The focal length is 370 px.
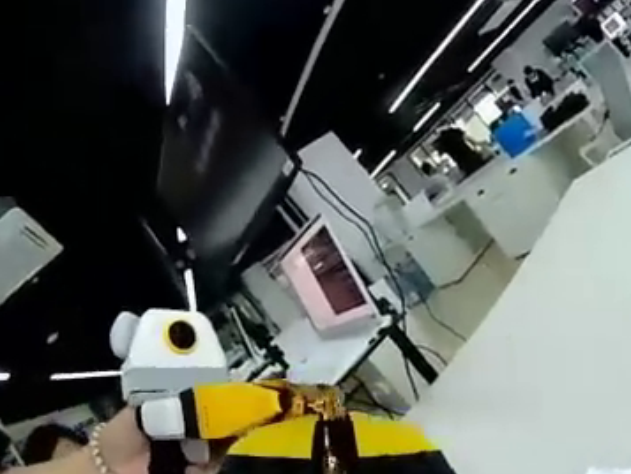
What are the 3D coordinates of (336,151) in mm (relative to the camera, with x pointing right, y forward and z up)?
(276, 4908, 1147)

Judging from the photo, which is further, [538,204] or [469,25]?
[469,25]

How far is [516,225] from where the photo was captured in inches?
103.27

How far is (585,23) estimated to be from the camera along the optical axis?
3.28 metres

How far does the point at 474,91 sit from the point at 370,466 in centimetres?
599.1

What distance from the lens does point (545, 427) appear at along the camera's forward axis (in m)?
0.31

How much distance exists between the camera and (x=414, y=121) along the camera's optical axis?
5.33 m

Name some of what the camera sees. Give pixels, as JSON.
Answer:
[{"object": "bead bracelet", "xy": [101, 467]}]

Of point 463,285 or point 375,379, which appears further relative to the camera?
point 463,285

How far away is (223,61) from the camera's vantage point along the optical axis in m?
0.59

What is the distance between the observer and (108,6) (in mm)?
1581

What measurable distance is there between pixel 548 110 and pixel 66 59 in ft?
10.46

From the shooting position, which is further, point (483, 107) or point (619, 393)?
point (483, 107)

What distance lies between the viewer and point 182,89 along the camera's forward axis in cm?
70.8

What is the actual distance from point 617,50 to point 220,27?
128.41 inches

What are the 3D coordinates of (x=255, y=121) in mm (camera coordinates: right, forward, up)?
(-99, 584, 189)

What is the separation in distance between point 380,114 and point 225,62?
507.3 cm

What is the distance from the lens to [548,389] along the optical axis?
35.5 centimetres
